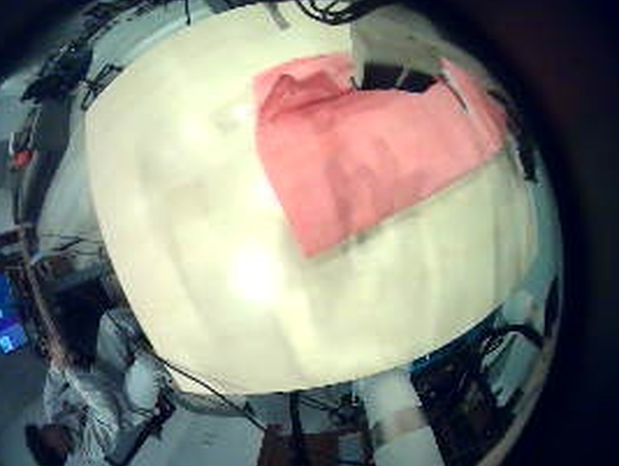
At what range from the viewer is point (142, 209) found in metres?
0.187

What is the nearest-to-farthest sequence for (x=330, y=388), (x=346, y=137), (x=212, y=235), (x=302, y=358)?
(x=346, y=137) → (x=212, y=235) → (x=302, y=358) → (x=330, y=388)

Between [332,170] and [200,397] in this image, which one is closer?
[332,170]

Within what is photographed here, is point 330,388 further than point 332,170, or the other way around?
point 330,388

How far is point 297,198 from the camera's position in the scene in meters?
0.172

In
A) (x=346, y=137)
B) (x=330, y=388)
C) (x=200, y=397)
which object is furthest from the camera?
(x=200, y=397)

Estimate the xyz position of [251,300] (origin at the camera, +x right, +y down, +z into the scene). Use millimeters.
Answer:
(-75, 89, 210)

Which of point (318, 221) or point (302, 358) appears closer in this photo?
point (318, 221)

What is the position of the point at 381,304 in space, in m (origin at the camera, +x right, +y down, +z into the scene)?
(0.103, 0.092, 0.227)

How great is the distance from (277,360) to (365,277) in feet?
0.593

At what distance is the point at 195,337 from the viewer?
0.671 ft

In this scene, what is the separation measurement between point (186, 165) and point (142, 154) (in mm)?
96

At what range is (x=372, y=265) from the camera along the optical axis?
22.2 cm

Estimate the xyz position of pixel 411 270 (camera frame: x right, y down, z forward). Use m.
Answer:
(0.141, 0.043, 0.228)

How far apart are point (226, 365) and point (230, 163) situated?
0.316m

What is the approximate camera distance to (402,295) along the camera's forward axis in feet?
0.752

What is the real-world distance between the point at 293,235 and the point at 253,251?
0.173 ft

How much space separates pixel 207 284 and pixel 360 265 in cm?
20.6

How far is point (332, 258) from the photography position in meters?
0.216

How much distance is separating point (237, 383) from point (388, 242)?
33.7 centimetres

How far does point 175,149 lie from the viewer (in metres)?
0.189

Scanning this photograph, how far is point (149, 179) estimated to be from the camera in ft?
0.611

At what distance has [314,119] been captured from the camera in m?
0.169
